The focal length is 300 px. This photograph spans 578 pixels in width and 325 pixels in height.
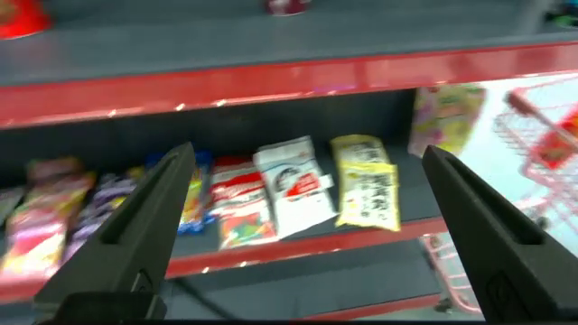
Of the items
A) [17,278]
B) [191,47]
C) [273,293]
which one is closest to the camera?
[191,47]

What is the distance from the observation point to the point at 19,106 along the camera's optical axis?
313 mm

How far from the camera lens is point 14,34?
0.390 meters

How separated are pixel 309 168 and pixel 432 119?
333 millimetres

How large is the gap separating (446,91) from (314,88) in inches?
20.24

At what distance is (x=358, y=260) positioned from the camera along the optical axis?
101.0cm

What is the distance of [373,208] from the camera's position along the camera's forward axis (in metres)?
0.660

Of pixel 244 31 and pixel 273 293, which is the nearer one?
pixel 244 31

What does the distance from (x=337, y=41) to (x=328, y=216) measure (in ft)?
1.318

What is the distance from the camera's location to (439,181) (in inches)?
4.49

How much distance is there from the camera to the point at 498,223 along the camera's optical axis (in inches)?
3.30

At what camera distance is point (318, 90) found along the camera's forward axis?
347 mm

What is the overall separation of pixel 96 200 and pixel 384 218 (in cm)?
66.3

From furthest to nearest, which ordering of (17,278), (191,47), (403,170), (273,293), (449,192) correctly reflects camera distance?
(273,293) > (403,170) > (17,278) > (191,47) > (449,192)

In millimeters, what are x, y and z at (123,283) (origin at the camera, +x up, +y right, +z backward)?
(-27, -38, -68)

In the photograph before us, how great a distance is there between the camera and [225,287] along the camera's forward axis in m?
0.948

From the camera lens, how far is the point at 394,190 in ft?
2.272

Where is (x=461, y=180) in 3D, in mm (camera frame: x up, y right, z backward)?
(-4, 60, -103)

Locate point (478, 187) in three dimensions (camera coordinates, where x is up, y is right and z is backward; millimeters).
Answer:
(-7, 65, -101)

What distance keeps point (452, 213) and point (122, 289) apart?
0.339 feet

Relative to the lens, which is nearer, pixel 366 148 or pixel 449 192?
pixel 449 192

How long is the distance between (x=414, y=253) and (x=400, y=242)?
0.057m
